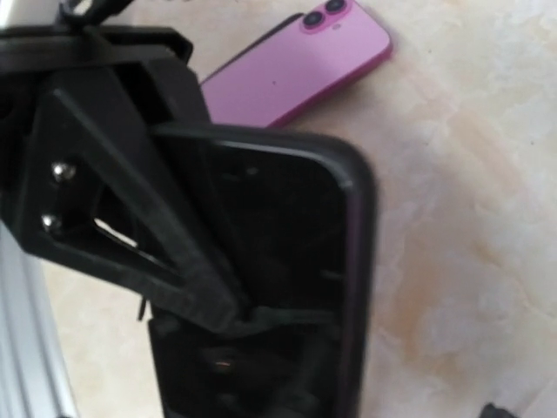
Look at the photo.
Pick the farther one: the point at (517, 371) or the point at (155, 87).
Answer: the point at (517, 371)
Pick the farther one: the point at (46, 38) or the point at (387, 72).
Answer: the point at (387, 72)
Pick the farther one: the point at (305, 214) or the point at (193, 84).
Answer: the point at (193, 84)
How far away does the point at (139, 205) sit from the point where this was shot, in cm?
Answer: ~11.3 cm
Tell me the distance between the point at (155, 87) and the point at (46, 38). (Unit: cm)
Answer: ~3.5 cm
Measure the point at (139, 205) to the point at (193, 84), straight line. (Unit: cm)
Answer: ~5.2 cm
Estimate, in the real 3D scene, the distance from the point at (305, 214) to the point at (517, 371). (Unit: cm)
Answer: ~14.5 cm
